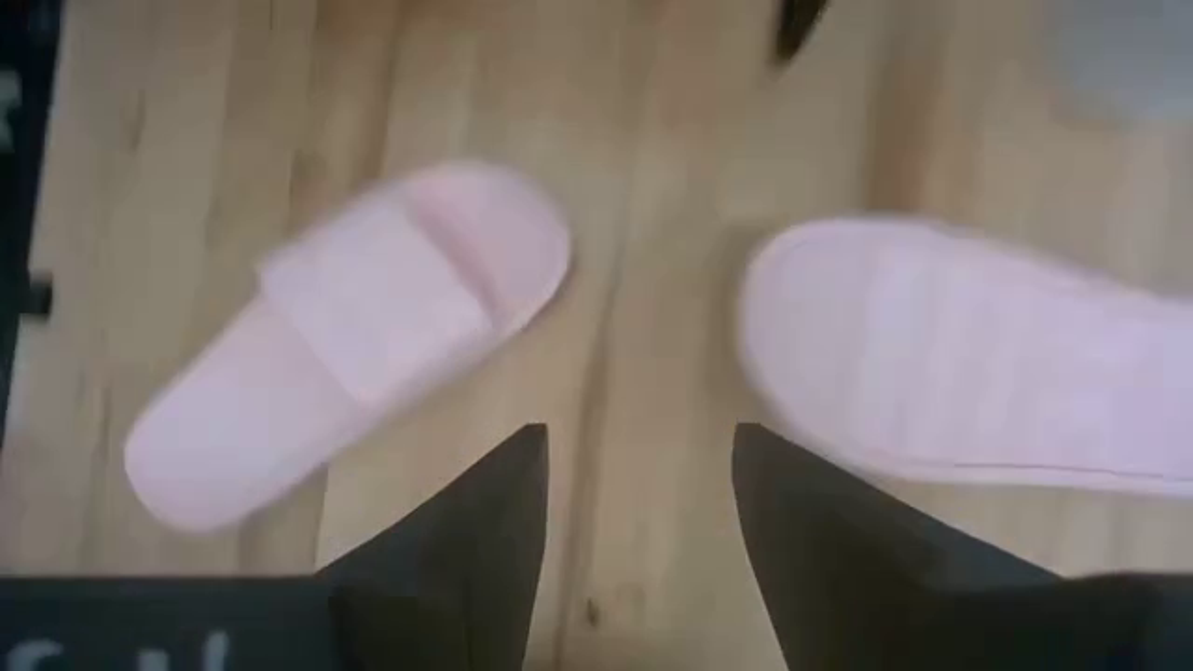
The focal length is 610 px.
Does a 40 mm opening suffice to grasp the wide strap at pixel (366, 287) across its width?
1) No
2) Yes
1)

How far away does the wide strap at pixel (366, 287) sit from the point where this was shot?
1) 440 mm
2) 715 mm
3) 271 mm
3)

